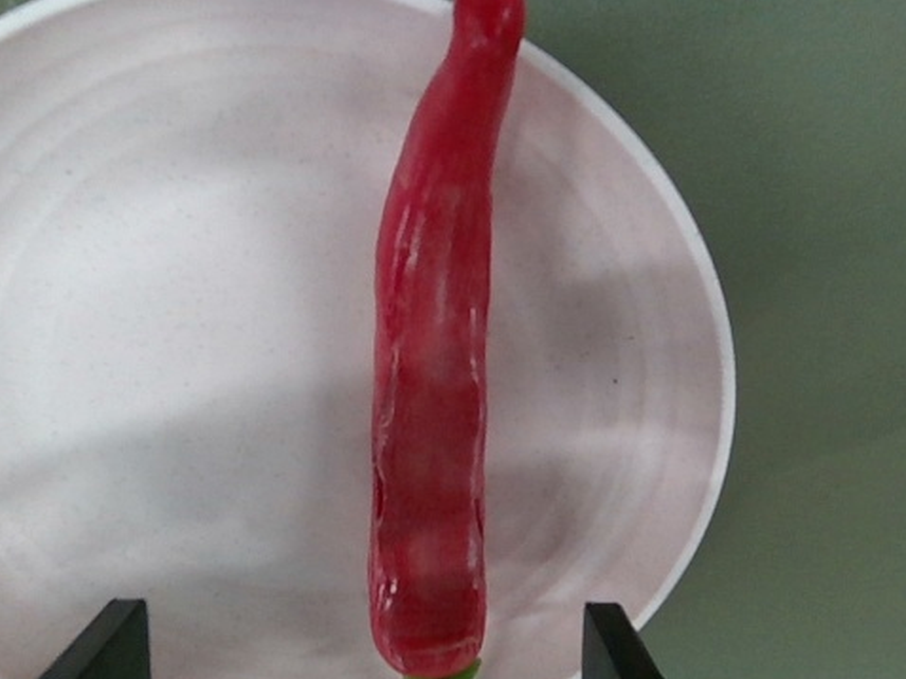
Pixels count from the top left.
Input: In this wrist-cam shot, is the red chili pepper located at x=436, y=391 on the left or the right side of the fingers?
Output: From what I can see, right.
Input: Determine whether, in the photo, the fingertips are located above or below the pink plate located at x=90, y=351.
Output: In the photo, the fingertips are below the pink plate located at x=90, y=351.
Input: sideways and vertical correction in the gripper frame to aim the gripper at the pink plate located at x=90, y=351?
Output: You'd move 6.6 centimetres to the left and 5.9 centimetres up.
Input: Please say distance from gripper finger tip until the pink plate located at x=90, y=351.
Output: 9.0 centimetres in a straight line.
